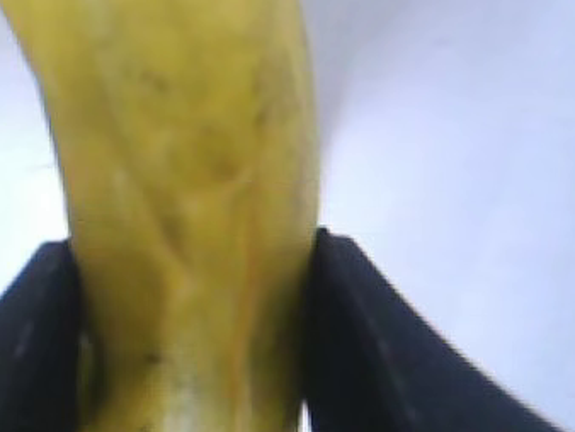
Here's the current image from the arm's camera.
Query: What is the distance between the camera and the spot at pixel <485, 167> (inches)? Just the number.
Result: 6.8
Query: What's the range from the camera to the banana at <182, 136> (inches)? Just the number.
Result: 3.7
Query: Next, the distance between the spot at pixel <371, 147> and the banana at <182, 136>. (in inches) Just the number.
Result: 3.2
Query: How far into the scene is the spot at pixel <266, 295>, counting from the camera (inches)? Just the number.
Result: 4.1
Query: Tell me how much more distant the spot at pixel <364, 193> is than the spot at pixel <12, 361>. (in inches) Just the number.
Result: 3.5
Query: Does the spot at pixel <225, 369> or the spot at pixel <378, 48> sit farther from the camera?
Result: spot at pixel <378, 48>
